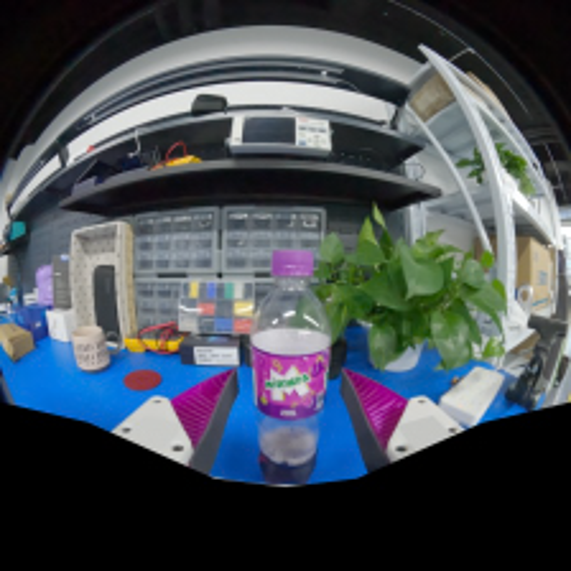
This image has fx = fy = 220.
<question>Locate a leafy green plant and estimate the distance from the camera (cm). It may not be in the frame, in which case answer 'none'.</question>
<answer><421, 286>, 20.9 cm</answer>
<question>At which pixel can you see the red disc, and how far away, in cm? It may not be in the frame, in which case answer 'none'.</question>
<answer><144, 381>, 34.6 cm</answer>
<question>Does the gap between the lens and point <126, 200> exceed 40 cm? True or false?</question>
<answer>True.</answer>
